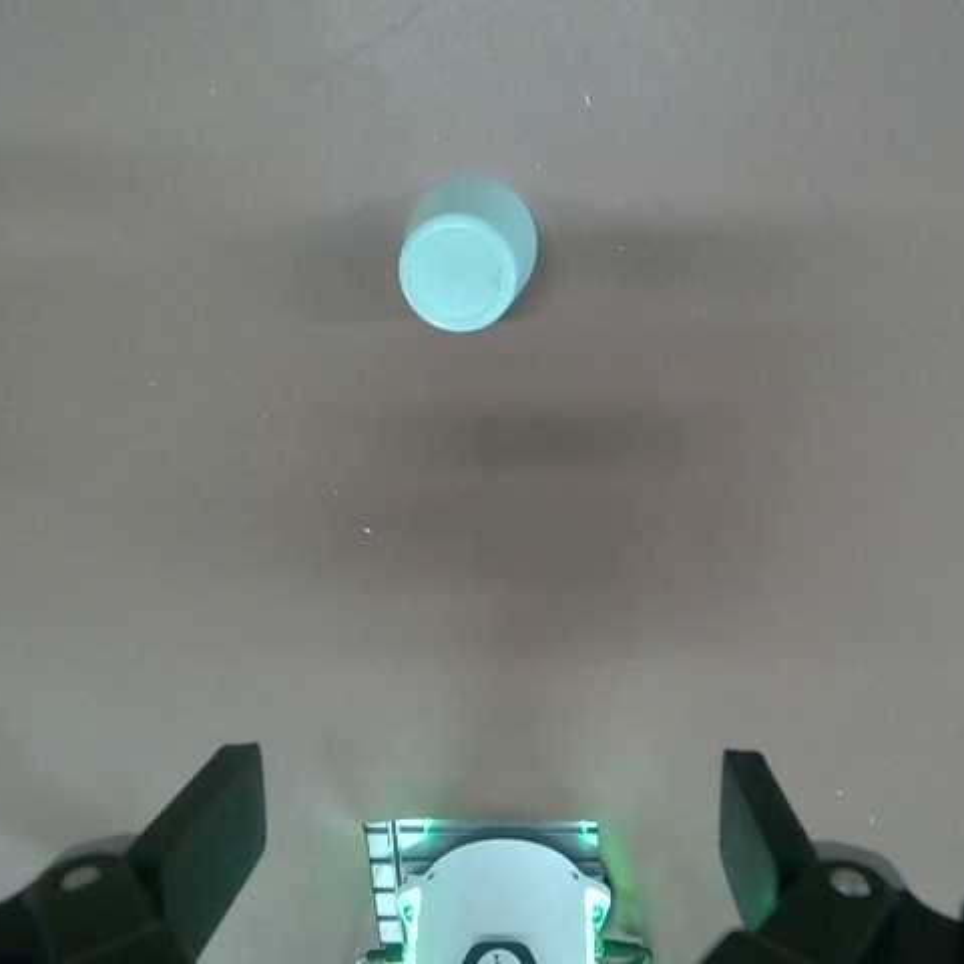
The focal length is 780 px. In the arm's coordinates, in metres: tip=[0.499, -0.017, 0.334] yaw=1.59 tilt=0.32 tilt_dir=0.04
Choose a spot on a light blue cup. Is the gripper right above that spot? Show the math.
Light blue cup: pixel (468, 256)
Going straight down, the gripper lands at: (521, 349)
Offset right in the image ~ -0.022 m
Offset up in the image ~ 0.067 m
Image right, in the arm's axes = (cos(yaw), sin(yaw)) = (cos(1.59), sin(1.59)) = (-0.019, 1.000)
Image up, in the arm's axes = (-sin(yaw), cos(yaw)) = (-1.000, -0.019)
Move = offset right * image right + offset up * image up = -0.022 * (-0.019, 1.000) + 0.067 * (-1.000, -0.019) = (-0.067, -0.023) m
New position = tip + move = (0.499, -0.017) + (-0.067, -0.023) = (0.432, -0.040) m
Length of the move = sqrt((-0.067)**2 + (-0.023)**2) = 0.071 m
Lined up (within 0.02 m)? 0.071 >= 0.02, so no
